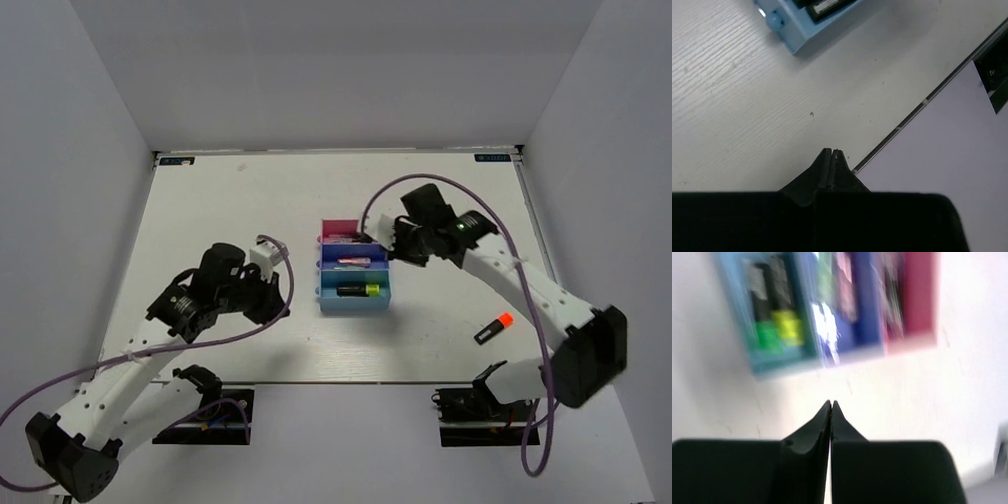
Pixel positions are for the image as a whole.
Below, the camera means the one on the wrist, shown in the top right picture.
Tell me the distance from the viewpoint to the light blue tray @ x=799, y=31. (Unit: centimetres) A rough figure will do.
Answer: about 22 cm
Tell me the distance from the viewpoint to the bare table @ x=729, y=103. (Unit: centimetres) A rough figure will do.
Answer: about 26 cm
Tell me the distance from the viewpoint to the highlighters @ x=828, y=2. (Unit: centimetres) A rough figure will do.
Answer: about 28 cm
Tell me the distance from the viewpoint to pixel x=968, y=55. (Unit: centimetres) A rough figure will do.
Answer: about 40 cm
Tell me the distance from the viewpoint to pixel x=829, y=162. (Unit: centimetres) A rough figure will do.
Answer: about 12 cm
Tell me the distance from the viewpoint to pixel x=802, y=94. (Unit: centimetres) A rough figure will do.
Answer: about 29 cm
